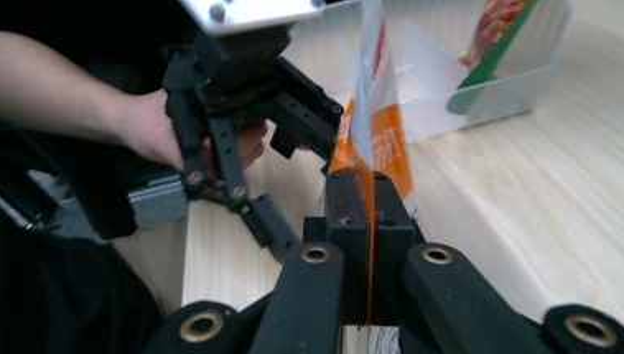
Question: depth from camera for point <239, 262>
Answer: 270 millimeters.

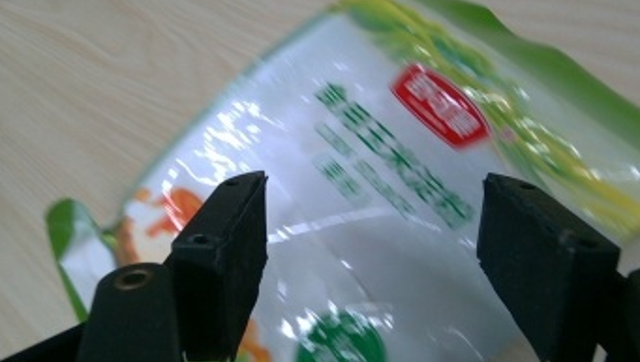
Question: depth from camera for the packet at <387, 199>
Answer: 136 millimeters.

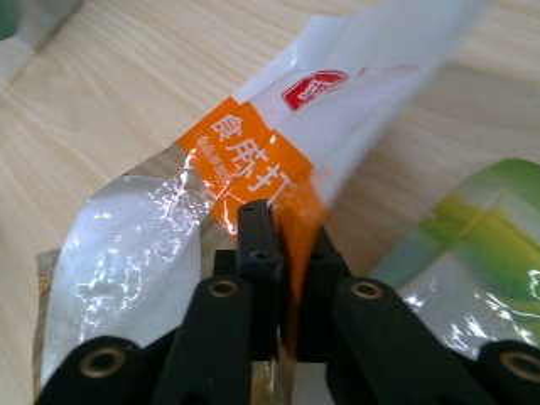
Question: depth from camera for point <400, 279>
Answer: 112 millimeters.

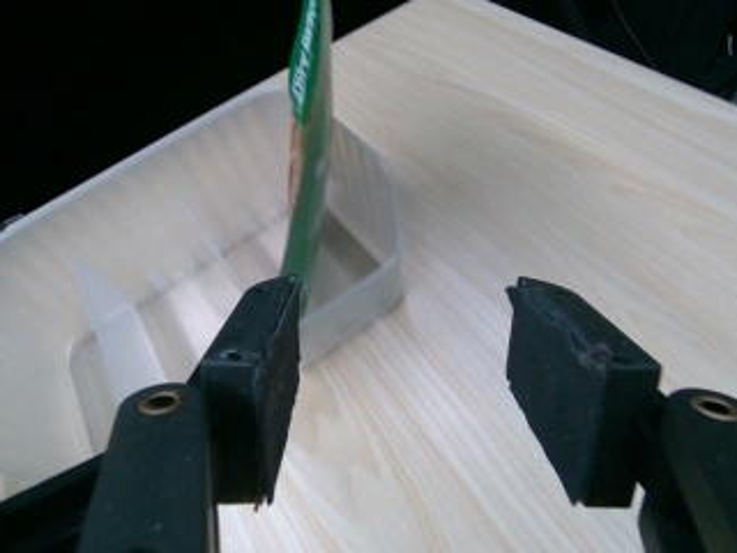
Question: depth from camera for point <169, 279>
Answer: 356 millimeters.

